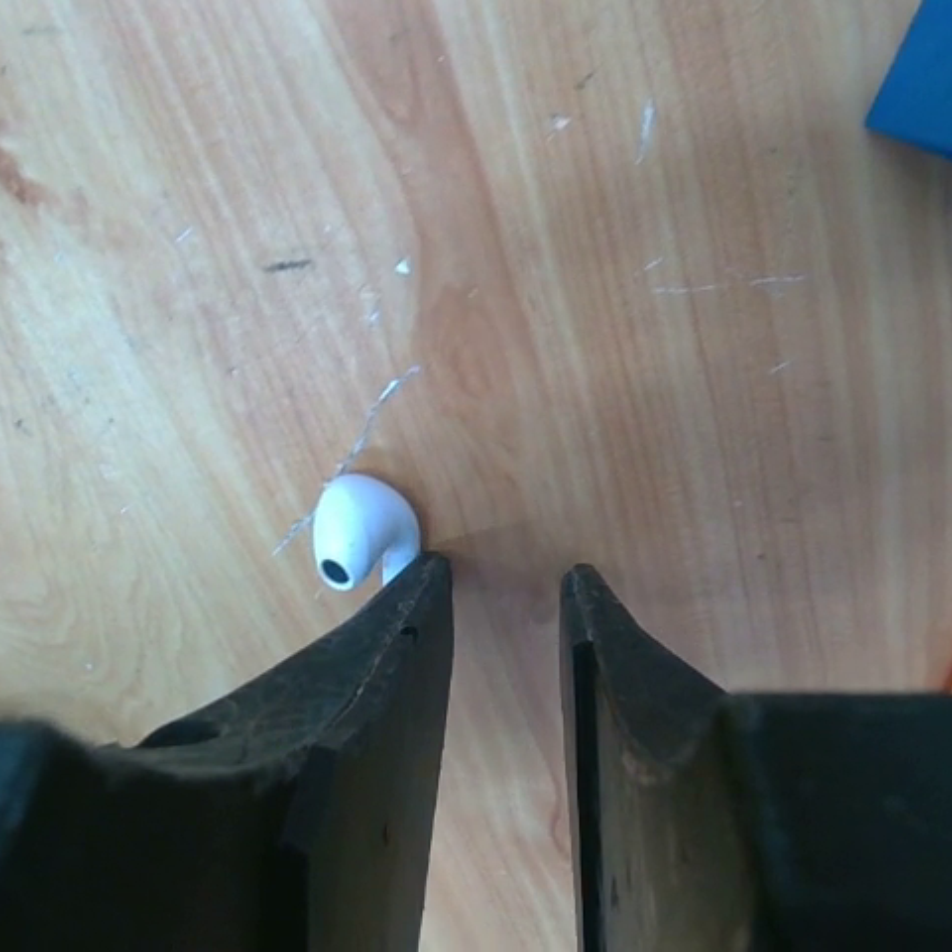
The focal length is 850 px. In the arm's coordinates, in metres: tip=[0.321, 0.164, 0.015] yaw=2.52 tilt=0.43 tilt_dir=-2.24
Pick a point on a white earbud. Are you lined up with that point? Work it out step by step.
White earbud: at (367, 534)
Going straight down, the gripper lands at: (503, 569)
Error right in the picture ≈ -0.023 m
Error up in the picture ≈ 0.011 m
Picture right, in the arm's axes = (cos(yaw), sin(yaw)) = (cos(2.52), sin(2.52)) = (-0.813, 0.582)
Picture up, in the arm's axes = (-sin(yaw), cos(yaw)) = (-0.582, -0.813)
Move = error right × picture right + error up × picture up = -0.023 × (-0.813, 0.582) + 0.011 × (-0.582, -0.813) = (0.012, -0.022) m
Goal = tip + move = (0.321, 0.164) + (0.012, -0.022) = (0.333, 0.142) m
Length of the move = √(0.012² + (-0.022)²) = 0.025 m
Lined up (within 0.02 m)? 0.025 ≥ 0.02, so no
